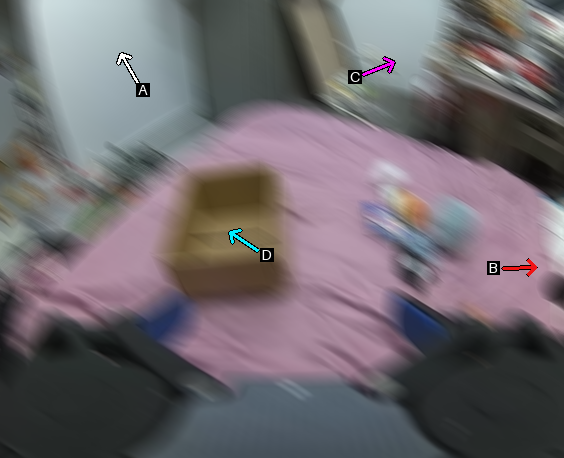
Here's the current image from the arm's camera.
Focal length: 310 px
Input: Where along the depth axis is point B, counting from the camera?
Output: 43.5 cm
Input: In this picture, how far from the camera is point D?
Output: 54.3 cm
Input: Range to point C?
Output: 108.2 cm
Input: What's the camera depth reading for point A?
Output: 121.4 cm
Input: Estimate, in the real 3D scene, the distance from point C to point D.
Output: 103.6 cm
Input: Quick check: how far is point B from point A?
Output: 178.2 cm
